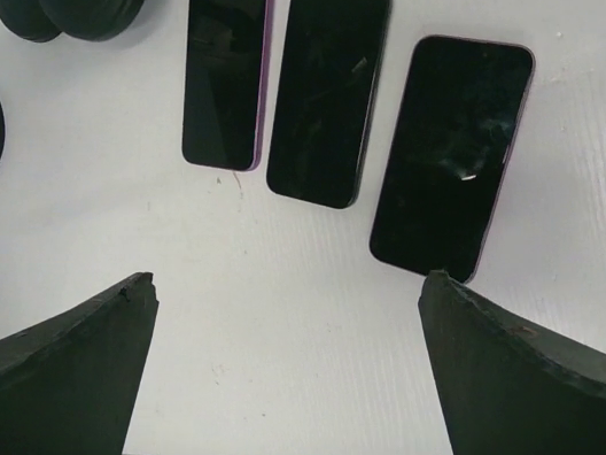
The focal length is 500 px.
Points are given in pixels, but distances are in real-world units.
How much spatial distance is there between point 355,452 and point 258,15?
1.067ft

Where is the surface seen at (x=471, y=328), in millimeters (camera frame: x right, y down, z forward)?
(37, 22, 109)

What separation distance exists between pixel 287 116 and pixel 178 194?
12.2 cm

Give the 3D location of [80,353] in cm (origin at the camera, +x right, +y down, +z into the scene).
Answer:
(-4.3, 2.4, 9.4)

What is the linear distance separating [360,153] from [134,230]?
22.3 centimetres

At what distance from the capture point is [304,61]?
0.340 m

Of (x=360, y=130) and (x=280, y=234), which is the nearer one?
(x=360, y=130)

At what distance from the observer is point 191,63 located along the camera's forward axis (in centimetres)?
38.4

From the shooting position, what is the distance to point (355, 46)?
322mm

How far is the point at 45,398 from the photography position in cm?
8.1

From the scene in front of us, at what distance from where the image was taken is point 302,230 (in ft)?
1.193

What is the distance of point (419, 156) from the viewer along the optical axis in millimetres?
312

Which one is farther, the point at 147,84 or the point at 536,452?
the point at 147,84

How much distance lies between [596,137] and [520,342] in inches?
9.10

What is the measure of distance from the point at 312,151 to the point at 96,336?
0.261m

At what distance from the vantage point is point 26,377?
7.6 centimetres

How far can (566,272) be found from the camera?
0.289 metres

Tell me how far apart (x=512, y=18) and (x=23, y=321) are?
1.767ft

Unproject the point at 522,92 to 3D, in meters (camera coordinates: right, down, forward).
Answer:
(0.124, -0.076, 0.280)

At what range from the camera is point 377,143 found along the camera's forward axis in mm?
330

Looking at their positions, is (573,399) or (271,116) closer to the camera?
(573,399)

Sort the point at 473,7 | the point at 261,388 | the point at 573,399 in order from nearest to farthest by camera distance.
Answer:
the point at 573,399, the point at 473,7, the point at 261,388

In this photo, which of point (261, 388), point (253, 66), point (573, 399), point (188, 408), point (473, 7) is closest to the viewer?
point (573, 399)
